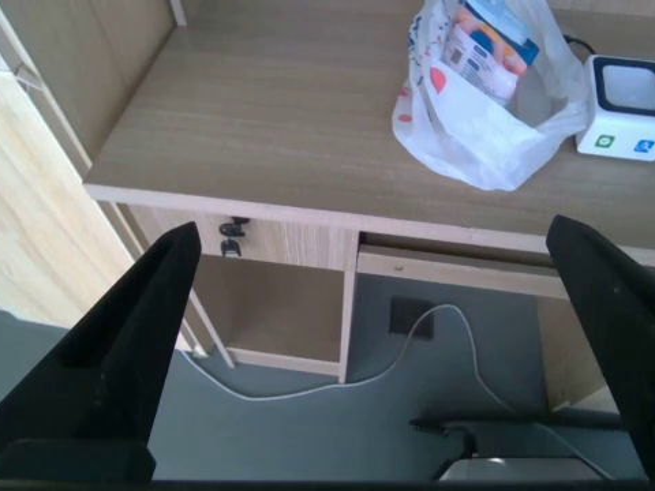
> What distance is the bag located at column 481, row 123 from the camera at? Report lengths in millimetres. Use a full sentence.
The camera is separated from the bag located at column 481, row 123 by 455 mm.
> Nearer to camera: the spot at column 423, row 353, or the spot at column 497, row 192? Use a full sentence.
Measured from the camera, the closer of the spot at column 423, row 353 and the spot at column 497, row 192 is the spot at column 497, row 192.
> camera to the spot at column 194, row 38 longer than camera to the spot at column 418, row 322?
no
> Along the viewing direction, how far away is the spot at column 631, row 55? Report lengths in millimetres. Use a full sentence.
The camera is separated from the spot at column 631, row 55 by 670 mm.
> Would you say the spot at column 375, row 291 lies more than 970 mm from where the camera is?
yes
